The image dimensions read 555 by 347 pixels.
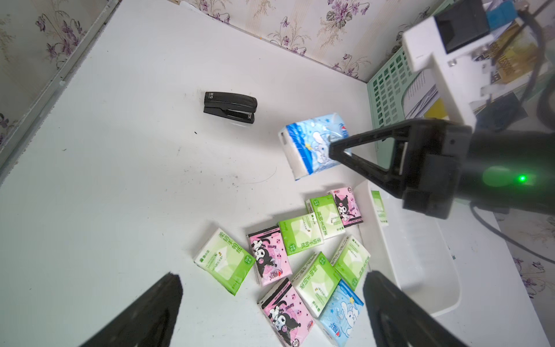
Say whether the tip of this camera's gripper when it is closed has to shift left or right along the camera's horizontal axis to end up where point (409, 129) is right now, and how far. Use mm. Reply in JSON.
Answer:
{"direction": "right", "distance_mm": 109}

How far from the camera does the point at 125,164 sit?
30.8 centimetres

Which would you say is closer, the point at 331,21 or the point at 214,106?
the point at 214,106

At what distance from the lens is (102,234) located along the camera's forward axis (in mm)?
265

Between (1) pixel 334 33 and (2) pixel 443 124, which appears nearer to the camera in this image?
(2) pixel 443 124

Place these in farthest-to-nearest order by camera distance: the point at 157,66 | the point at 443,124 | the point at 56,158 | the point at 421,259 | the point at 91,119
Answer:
the point at 421,259 > the point at 157,66 > the point at 91,119 > the point at 56,158 > the point at 443,124

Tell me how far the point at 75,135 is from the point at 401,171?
1.441 feet

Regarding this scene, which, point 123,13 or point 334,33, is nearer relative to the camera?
point 123,13

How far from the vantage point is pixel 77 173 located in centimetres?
28.2

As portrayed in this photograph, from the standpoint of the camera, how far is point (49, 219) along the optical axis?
25.3cm

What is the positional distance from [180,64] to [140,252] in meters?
0.35

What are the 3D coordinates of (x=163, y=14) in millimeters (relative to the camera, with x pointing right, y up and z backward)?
(-260, 345, -456)

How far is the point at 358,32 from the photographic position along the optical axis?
56.2 cm

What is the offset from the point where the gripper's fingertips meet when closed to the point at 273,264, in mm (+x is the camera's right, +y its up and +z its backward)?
(0, -83, -202)

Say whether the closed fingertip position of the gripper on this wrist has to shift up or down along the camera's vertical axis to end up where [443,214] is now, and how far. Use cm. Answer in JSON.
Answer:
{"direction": "up", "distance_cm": 2.0}

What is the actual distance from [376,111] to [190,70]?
50.7cm

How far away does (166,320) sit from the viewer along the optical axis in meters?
0.08

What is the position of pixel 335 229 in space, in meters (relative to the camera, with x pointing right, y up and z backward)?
(0.113, -0.101, -0.358)

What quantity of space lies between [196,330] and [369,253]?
12.16 inches

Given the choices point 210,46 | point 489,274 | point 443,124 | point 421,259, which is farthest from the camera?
point 489,274

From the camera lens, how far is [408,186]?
0.16 meters

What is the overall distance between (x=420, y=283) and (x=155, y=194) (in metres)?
0.54

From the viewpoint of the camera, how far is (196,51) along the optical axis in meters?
0.45

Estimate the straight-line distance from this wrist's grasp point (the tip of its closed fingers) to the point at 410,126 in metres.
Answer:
0.15

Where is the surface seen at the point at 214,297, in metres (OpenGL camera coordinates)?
(-0.085, -0.171, -0.279)

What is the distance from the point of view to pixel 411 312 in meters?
0.07

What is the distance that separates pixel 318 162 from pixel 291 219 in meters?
0.16
